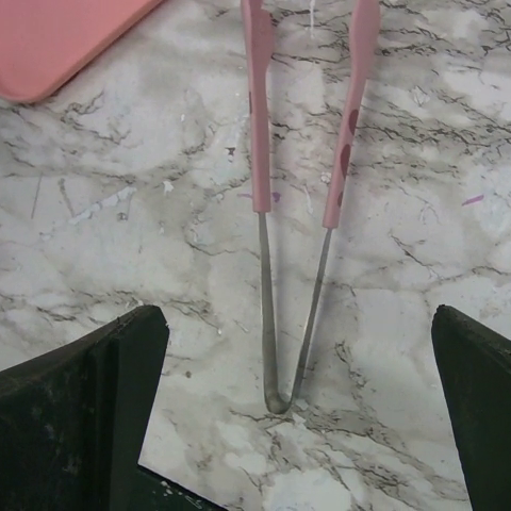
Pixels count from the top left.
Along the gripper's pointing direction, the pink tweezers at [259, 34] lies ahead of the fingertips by 193 mm.
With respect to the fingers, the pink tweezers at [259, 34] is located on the left.
